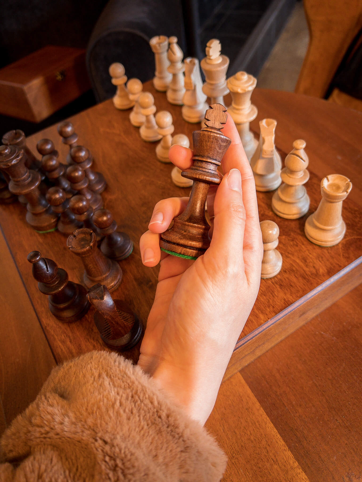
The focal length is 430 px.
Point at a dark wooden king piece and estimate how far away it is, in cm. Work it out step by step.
Position in the image: (202, 176)
Edges: (181, 257), (219, 103)
Span in the image = sqrt((219 - 181)^2 + (257 - 103)^2) = 159 px
Physical span: about 9.0 cm
Distance from the camera = focal length * physical span / span in the image = 430 * 9.0 / 159 = 24.3 cm
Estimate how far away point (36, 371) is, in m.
0.28
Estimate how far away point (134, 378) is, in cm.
20.3
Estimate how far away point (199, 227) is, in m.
0.25
